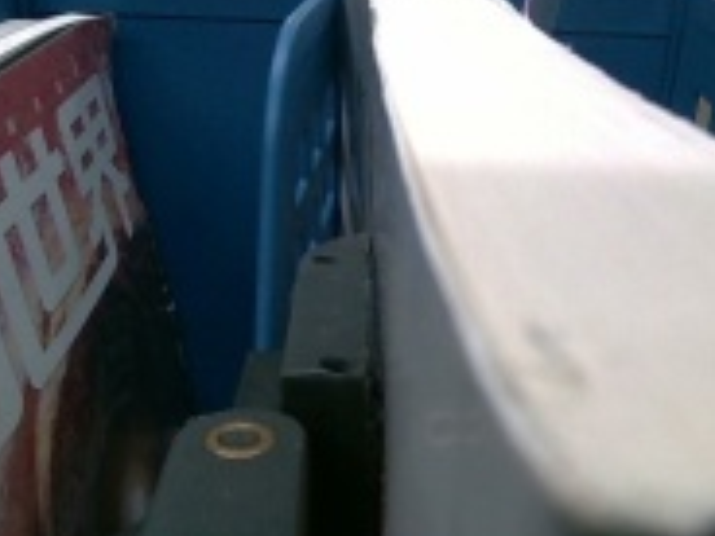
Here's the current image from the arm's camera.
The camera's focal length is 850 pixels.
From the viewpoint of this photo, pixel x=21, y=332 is one hundred fifty millimetres away.
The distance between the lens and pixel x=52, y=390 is one hundred sixty millimetres.
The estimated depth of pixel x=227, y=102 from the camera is two hundred eighteen millimetres.
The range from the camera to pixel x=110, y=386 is one hundred eighty-nine millimetres.
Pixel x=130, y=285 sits two hundred nine millimetres from the camera.
